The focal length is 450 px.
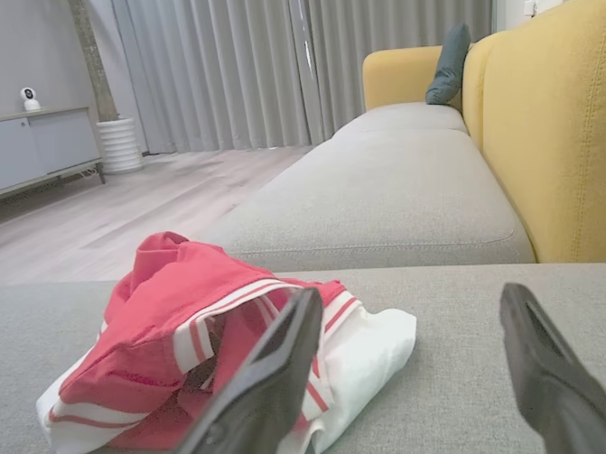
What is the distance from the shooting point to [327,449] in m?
0.241

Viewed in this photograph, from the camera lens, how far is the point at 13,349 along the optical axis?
42.7cm

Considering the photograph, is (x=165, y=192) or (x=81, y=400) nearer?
(x=81, y=400)

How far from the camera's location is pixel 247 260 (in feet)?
2.335

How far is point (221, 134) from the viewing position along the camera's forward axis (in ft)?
13.746

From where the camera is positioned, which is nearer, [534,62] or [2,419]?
[2,419]

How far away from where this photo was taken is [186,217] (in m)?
2.261

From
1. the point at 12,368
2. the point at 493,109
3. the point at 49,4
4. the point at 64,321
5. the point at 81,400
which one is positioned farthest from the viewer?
the point at 49,4

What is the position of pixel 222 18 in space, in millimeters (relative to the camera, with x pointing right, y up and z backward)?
(-607, 1646, -3879)

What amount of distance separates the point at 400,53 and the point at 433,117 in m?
1.048

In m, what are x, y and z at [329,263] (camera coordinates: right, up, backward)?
(0.039, -0.054, -0.671)

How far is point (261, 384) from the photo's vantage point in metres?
0.080

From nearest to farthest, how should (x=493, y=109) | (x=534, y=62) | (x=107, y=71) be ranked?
(x=534, y=62) < (x=493, y=109) < (x=107, y=71)

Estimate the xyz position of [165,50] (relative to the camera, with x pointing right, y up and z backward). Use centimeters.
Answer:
(-108.9, 143.5, -409.5)

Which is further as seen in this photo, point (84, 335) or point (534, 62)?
point (534, 62)

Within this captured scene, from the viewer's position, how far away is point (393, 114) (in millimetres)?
2158

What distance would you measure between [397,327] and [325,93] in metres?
3.739

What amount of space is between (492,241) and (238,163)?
2.990 m

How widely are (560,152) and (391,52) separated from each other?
2.497m

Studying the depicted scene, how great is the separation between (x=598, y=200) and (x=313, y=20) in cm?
356.6

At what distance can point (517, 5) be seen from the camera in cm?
239.6

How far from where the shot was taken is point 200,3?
388.7 centimetres

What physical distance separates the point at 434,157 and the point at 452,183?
0.801 feet
